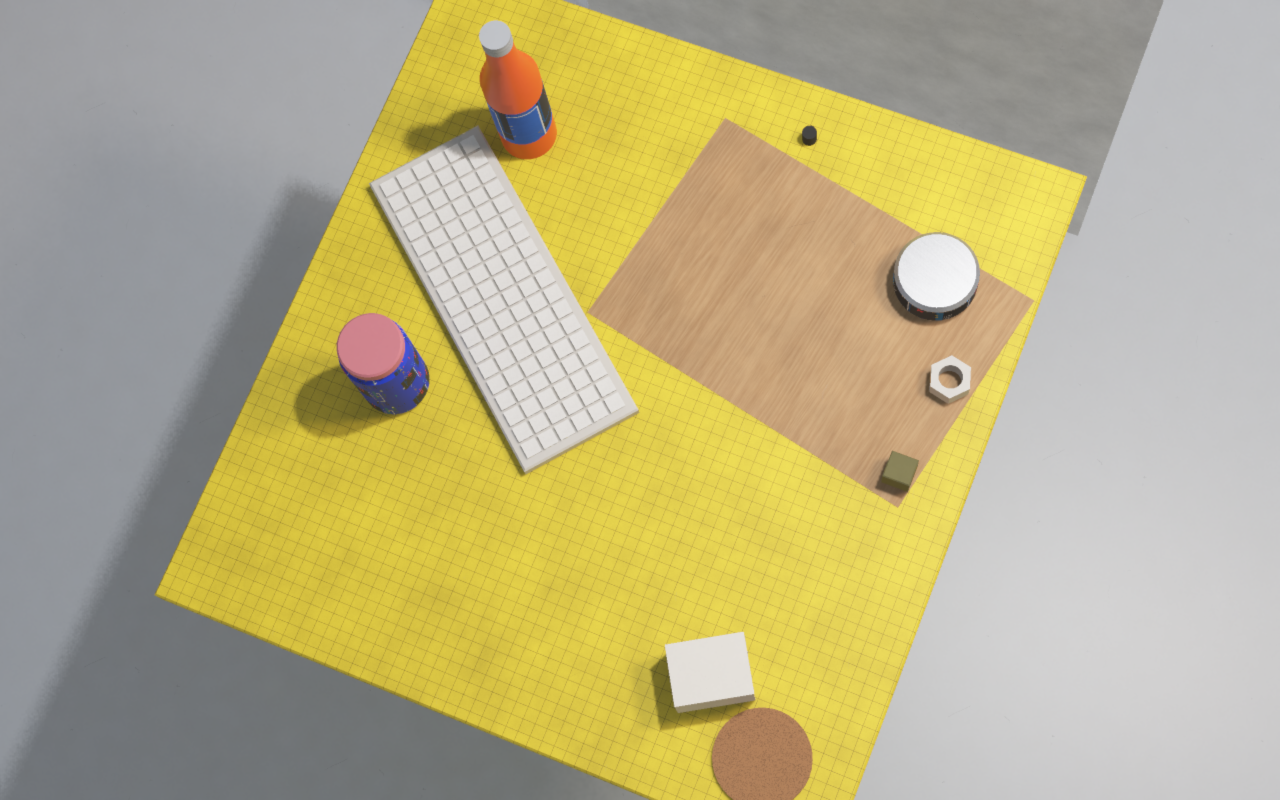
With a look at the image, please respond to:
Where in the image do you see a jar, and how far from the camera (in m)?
(382, 363), 1.890 m

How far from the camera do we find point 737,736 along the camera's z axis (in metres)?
1.89

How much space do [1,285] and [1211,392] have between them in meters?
1.77

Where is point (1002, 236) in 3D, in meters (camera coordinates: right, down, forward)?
(0.369, -0.166, 2.010)

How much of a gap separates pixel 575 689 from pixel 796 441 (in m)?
0.33

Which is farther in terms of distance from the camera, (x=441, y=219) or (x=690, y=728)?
(x=441, y=219)

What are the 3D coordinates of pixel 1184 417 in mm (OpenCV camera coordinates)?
(759, 24, 2754)

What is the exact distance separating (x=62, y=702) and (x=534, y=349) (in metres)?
1.15

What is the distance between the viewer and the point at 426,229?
6.716 feet

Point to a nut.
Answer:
(956, 368)

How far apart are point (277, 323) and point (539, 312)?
0.99 metres

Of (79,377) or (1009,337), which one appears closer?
(1009,337)

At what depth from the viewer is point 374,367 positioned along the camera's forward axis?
74.39 inches

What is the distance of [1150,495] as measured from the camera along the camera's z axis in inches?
107.42

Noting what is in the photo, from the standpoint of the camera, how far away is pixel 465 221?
204.6cm

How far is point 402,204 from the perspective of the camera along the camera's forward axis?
2057 mm

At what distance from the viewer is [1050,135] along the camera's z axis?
8.418 ft

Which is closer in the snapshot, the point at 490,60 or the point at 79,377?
the point at 490,60

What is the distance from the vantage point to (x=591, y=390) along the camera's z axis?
6.511 ft
